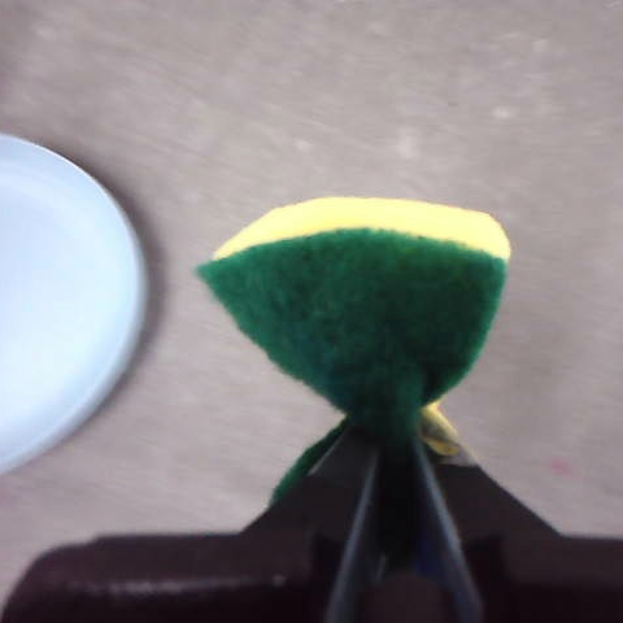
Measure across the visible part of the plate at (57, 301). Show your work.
True size: about 16.2 cm
Edge pixels: (57, 155), (57, 441)
Size in pixels = 441 - 155 = 286 px
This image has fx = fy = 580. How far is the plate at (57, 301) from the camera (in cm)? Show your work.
Depth = focal length * true size / size in pixels = 580 * 16.2 / 286 = 32.9 cm
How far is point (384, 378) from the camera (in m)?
0.114
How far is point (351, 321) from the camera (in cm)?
11.3
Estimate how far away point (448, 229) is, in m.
0.123
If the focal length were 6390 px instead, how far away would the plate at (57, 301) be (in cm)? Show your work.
Depth = focal length * true size / size in pixels = 6390 * 16.2 / 286 = 362.0 cm
